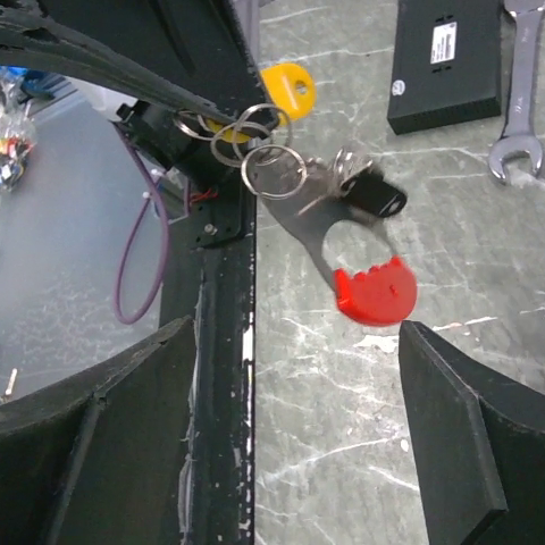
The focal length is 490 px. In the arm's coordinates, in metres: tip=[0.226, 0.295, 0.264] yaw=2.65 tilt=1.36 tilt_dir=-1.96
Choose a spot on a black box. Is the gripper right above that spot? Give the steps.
Black box: at (445, 48)
Spot straight below the gripper: (466, 437)
Offset right in the picture ≈ 0.035 m, ignoring height (the point only appears left of the landing spot because of the viewpoint)
Offset up in the picture ≈ 0.346 m
Picture right, in the arm's axes = (cos(yaw), sin(yaw)) = (cos(2.65), sin(2.65)) = (-0.882, 0.472)
Picture up, in the arm's axes = (-sin(yaw), cos(yaw)) = (-0.472, -0.882)
Move = offset right × picture right + offset up × picture up = 0.035 × (-0.882, 0.472) + 0.346 × (-0.472, -0.882) = (-0.194, -0.289) m
Target = tip + move = (0.226, 0.295) + (-0.194, -0.289) = (0.032, 0.006) m
Length of the move = √((-0.194)² + (-0.289)²) = 0.348 m
Lined up (within 0.02 m)? 0.348 ≥ 0.02, so no
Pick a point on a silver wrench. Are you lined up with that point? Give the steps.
Silver wrench: at (520, 93)
Spot straight below the gripper: (466, 437)
Offset right in the picture ≈ 0.087 m
Offset up in the picture ≈ 0.282 m
Picture right, in the arm's axes = (cos(yaw), sin(yaw)) = (cos(2.65), sin(2.65)) = (-0.882, 0.472)
Picture up, in the arm's axes = (-sin(yaw), cos(yaw)) = (-0.472, -0.882)
Move = offset right × picture right + offset up × picture up = 0.087 × (-0.882, 0.472) + 0.282 × (-0.472, -0.882) = (-0.210, -0.208) m
Target = tip + move = (0.226, 0.295) + (-0.210, -0.208) = (0.016, 0.087) m
Length of the move = √((-0.210)² + (-0.208)²) = 0.296 m
Lined up (within 0.02 m)? 0.296 ≥ 0.02, so no
